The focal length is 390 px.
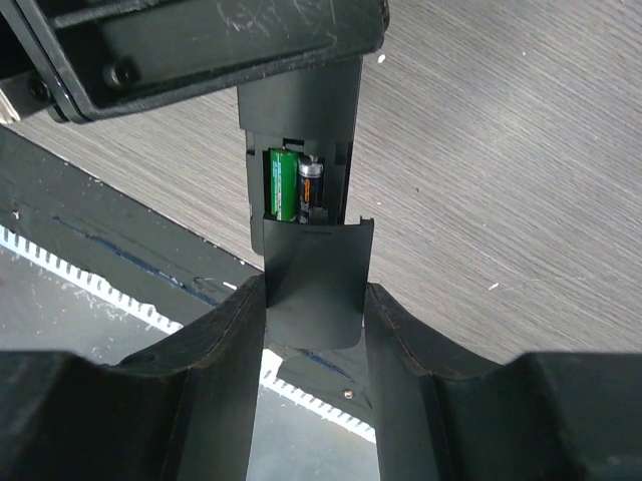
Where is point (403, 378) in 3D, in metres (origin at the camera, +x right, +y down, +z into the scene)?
(0.015, 0.025, 0.070)

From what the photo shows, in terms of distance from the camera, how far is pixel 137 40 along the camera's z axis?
0.103m

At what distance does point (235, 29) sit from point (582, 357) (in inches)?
4.08

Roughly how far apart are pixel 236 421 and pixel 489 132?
23.1 cm

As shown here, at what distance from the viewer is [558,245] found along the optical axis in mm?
276

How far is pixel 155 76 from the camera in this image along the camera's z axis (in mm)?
109

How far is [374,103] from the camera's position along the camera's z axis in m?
0.254

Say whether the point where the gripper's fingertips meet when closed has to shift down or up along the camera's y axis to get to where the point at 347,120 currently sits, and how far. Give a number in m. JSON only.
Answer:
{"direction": "up", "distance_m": 0.056}

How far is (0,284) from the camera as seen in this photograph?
1.335 ft

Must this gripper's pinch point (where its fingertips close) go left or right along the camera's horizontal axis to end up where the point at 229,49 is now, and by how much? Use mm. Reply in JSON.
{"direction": "left", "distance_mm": 22}

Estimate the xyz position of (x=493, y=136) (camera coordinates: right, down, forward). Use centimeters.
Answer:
(10.9, -6.6, 25.0)

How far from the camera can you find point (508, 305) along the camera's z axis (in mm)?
307

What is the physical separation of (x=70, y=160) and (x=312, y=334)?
0.926 feet

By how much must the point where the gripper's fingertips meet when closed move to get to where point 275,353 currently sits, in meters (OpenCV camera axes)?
(-0.042, 0.090, 0.227)

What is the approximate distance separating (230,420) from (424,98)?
224mm

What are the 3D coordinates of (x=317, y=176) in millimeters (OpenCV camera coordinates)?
(-2, -22, 134)

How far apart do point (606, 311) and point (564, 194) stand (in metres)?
0.105

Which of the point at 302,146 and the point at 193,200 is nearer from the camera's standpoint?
the point at 302,146

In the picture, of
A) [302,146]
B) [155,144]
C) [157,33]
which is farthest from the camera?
[155,144]

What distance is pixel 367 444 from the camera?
42.0 centimetres

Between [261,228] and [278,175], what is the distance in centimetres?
2.2

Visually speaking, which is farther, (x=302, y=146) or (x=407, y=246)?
(x=407, y=246)

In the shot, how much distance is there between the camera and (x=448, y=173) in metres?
0.266

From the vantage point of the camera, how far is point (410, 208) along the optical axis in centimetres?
28.4

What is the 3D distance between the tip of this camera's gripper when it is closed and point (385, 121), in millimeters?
151

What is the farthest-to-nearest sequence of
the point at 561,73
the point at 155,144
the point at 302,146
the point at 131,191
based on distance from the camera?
the point at 131,191 > the point at 155,144 > the point at 561,73 > the point at 302,146

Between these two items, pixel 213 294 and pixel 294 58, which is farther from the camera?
pixel 213 294
